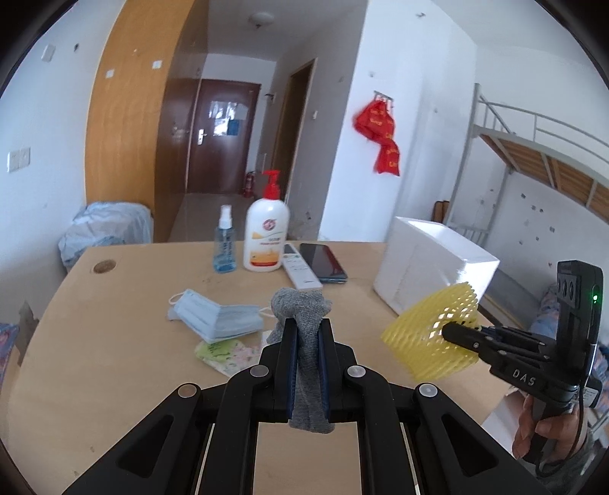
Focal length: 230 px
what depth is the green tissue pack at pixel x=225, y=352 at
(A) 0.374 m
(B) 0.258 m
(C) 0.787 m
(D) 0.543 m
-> (B)
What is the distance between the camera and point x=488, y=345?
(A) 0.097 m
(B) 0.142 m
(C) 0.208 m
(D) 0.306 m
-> (B)
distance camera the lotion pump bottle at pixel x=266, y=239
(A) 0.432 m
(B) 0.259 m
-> (A)
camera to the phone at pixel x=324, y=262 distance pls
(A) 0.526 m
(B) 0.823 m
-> (A)
